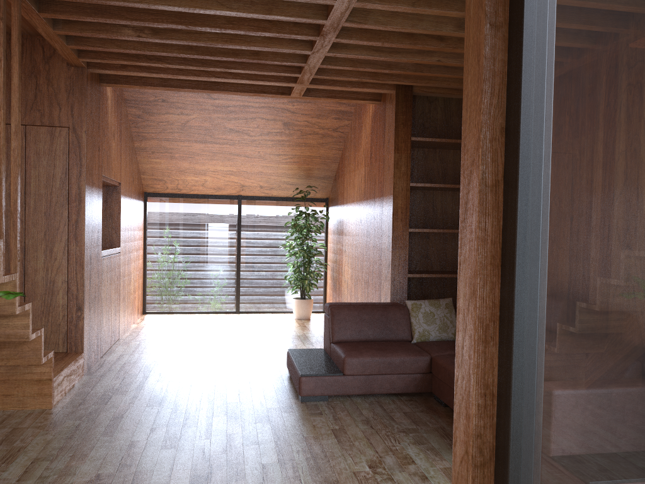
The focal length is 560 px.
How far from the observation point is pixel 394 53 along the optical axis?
147 inches

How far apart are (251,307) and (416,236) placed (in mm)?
3109

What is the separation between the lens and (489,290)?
3.92 feet

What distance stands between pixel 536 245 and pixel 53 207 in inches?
153

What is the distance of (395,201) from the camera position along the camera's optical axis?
15.1 feet

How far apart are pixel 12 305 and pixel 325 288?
16.4 ft

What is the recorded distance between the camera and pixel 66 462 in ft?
8.77

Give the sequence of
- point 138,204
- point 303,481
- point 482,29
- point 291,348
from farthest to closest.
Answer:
point 138,204 → point 291,348 → point 303,481 → point 482,29

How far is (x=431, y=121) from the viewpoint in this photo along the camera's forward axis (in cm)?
508

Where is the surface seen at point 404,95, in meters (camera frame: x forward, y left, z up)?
(4.59, -0.60, 1.23)

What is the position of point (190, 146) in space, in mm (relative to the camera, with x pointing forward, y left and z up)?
(6398, 1617, 1130)

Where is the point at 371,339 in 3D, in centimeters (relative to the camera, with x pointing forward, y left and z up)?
(416, -30, -71)

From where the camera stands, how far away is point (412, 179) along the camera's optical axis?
16.6ft

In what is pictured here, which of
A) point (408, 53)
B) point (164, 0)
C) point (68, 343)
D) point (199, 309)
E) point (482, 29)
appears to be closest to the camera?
point (482, 29)

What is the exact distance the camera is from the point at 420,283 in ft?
16.8

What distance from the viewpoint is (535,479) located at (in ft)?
3.63

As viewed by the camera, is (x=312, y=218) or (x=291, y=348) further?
(x=312, y=218)

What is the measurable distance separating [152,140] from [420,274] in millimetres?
3478

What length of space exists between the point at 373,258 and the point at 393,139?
3.74 ft

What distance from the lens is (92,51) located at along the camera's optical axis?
3912mm

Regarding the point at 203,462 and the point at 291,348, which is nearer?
the point at 203,462

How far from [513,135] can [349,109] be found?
507 centimetres

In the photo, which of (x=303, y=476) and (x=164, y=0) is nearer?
(x=303, y=476)
